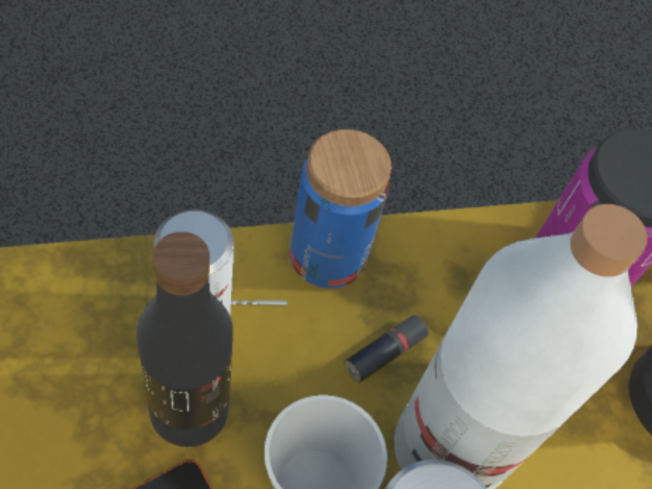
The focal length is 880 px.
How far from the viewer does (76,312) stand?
69.2 centimetres

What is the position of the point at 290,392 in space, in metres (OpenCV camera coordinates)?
(-0.027, 0.115, 0.678)

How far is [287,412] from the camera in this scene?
58.9 centimetres

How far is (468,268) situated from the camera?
0.756 m

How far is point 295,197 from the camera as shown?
1.756 m

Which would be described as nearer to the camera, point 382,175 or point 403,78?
point 382,175

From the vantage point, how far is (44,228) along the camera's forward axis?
165.3cm

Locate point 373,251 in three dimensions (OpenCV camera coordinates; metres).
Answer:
(0.041, 0.006, 0.753)

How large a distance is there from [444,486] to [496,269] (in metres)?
0.156

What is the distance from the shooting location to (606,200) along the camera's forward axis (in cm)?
63.0

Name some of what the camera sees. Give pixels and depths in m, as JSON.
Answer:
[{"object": "bottle", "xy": [527, 347], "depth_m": 0.446}, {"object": "cup", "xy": [324, 458], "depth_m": 0.650}, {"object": "jar", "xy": [338, 207], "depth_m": 0.627}]

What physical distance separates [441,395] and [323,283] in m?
0.201

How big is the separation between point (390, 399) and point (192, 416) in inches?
6.68

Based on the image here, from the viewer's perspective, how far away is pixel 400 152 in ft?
6.052

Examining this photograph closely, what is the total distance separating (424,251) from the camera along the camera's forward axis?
2.491ft

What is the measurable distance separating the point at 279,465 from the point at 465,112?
140.9 cm
